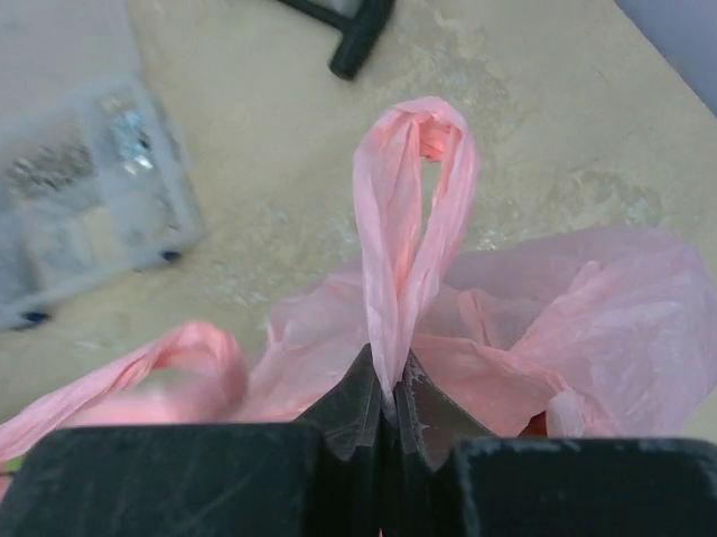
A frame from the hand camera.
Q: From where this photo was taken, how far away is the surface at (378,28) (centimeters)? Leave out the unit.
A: 36.9
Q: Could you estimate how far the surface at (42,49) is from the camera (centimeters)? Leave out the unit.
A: 43.5
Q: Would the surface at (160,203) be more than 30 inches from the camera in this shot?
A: no
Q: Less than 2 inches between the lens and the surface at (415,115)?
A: no
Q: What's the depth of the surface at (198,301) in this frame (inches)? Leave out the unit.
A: 15.2
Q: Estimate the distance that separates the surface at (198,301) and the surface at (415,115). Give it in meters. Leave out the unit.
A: 0.294
